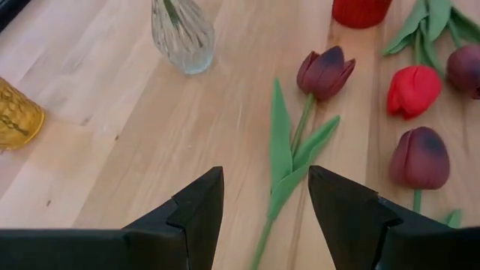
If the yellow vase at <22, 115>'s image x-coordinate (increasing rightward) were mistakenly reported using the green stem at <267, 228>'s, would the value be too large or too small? Too large.
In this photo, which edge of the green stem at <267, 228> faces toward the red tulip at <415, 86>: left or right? Right.
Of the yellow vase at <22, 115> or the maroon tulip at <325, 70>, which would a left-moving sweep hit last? The yellow vase.
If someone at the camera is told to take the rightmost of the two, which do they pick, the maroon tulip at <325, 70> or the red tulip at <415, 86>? The red tulip.
